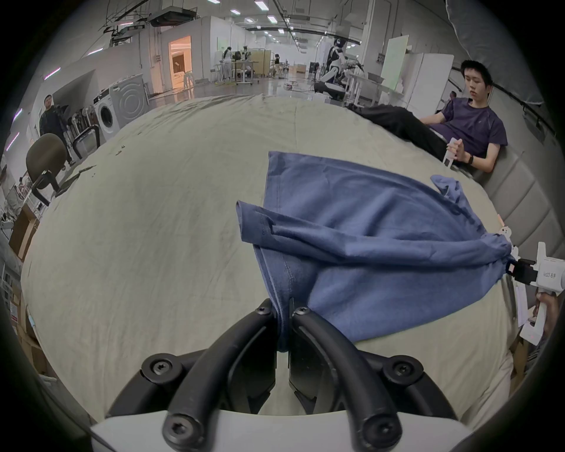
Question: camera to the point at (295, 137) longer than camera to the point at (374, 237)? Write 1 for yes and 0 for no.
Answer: 1

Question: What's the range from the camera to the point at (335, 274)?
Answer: 15.7 centimetres.

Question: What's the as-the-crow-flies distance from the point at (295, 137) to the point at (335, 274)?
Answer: 32.5 centimetres.

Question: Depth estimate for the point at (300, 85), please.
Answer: 363.9 centimetres.

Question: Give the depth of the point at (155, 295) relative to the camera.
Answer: 13.3 centimetres.

